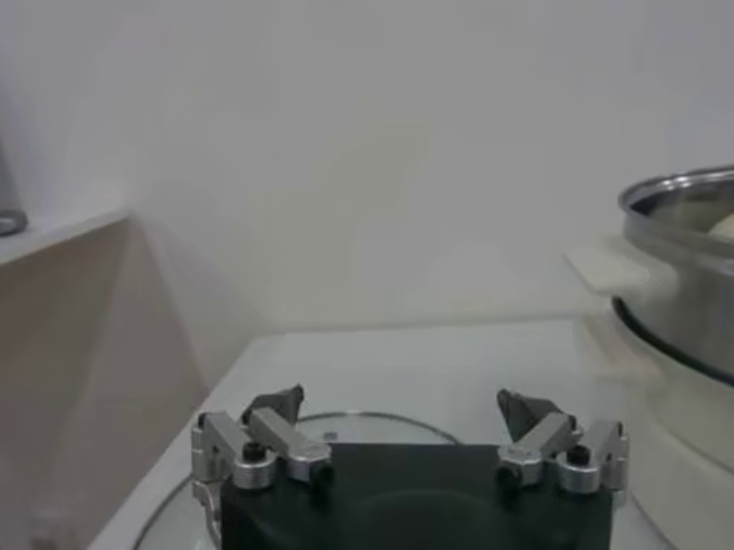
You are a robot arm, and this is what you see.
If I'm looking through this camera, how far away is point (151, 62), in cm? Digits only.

66.3

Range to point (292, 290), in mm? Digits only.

731

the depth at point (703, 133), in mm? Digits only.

583

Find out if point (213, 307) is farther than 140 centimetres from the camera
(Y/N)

N.

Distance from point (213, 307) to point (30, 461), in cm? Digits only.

52.6

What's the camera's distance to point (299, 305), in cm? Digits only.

73.7

